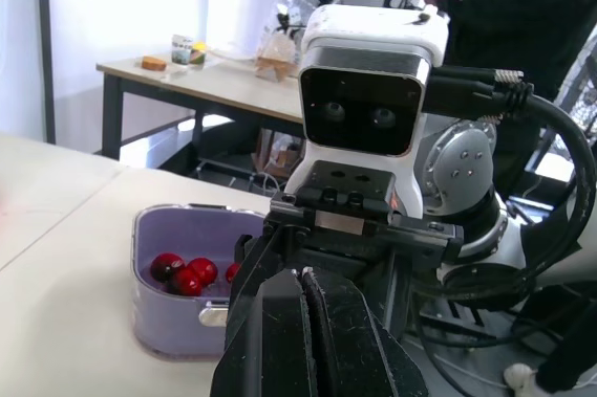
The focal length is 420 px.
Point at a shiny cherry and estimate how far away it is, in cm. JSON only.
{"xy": [167, 264], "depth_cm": 38.6}
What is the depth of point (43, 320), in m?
0.345
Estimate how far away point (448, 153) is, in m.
0.221
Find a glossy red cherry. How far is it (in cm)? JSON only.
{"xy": [201, 266], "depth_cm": 39.7}
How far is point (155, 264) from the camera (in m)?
0.387
